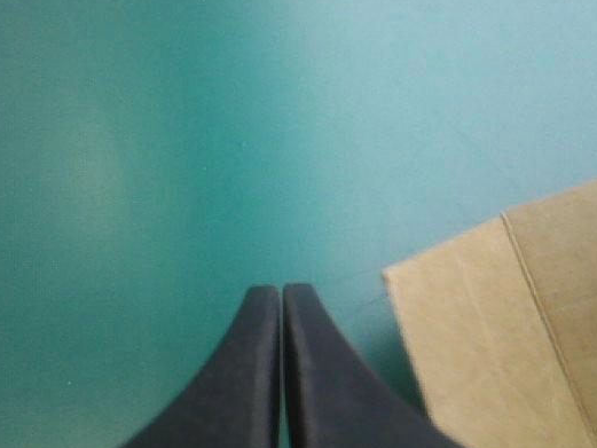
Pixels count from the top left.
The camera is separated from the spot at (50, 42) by 16.0 in.
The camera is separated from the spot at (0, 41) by 16.2 in.
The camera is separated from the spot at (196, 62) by 15.4 in.
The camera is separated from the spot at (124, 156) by 14.7 in.
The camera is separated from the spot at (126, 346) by 13.2 in.
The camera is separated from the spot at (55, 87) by 15.5 in.
